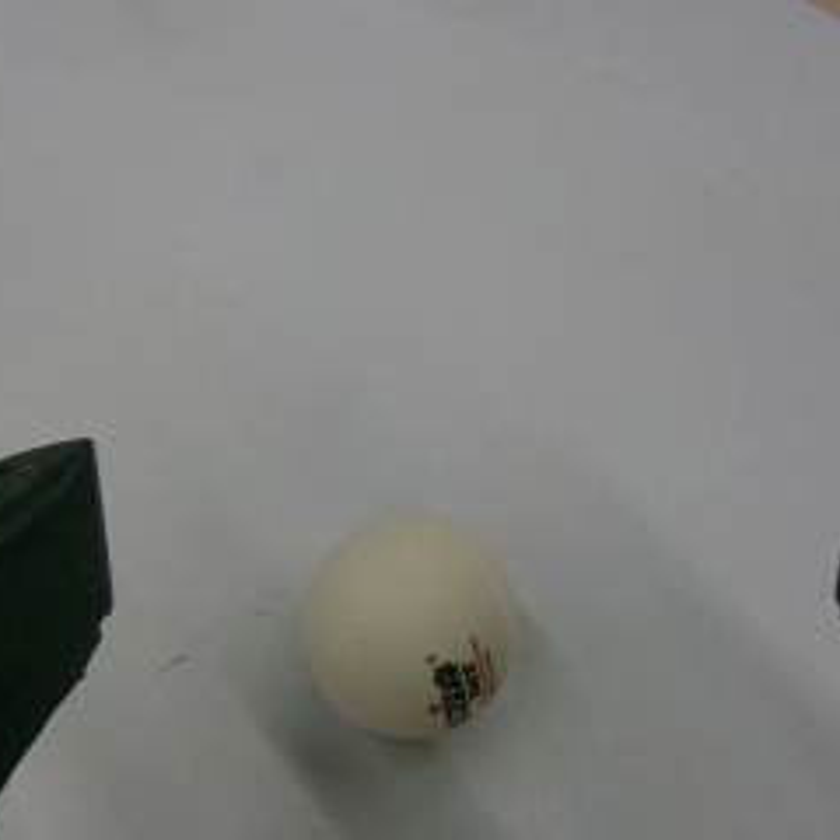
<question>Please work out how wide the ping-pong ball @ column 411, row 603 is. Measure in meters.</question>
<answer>My estimate is 0.038 meters.</answer>
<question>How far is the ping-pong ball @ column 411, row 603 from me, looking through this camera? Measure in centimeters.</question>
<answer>Roughly 12.6 centimeters.</answer>
